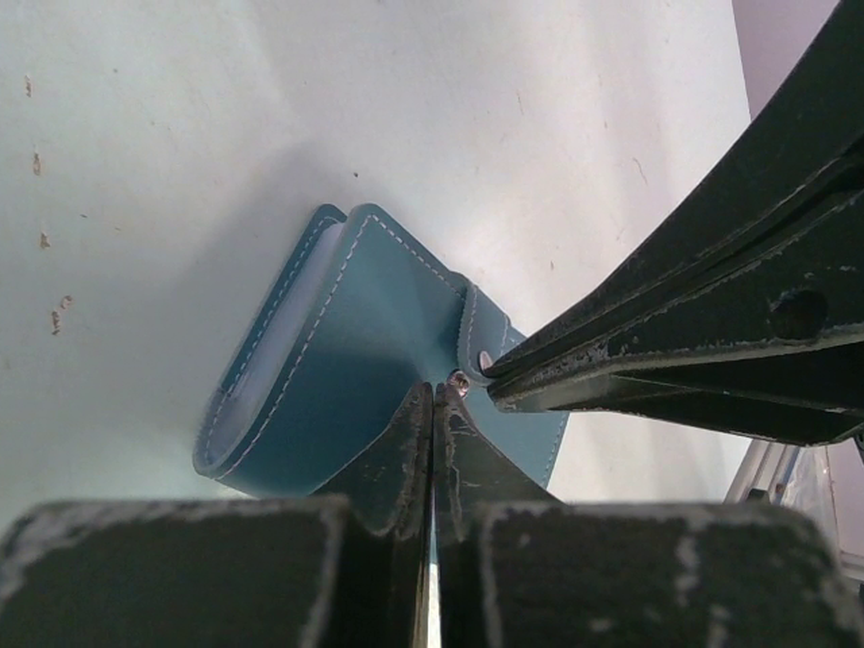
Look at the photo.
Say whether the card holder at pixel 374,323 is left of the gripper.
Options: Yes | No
Yes
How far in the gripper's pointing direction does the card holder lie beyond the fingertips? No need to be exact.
8 mm
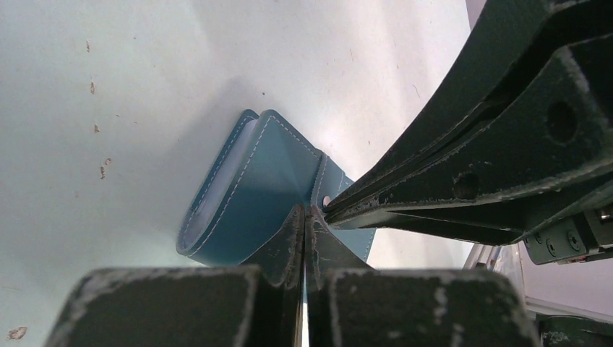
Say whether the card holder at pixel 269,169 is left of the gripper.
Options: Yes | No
Yes
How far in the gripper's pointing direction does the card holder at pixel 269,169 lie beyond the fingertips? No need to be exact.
8 mm
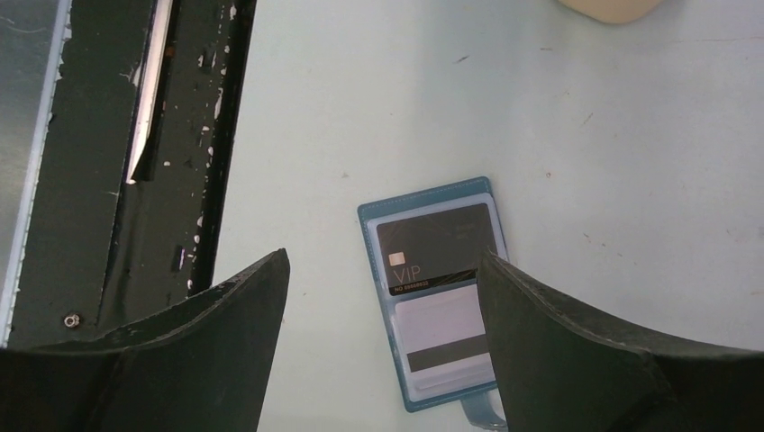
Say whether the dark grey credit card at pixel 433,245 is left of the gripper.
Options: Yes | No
No
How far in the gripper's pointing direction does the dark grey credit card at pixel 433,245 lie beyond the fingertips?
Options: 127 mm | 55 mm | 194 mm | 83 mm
83 mm
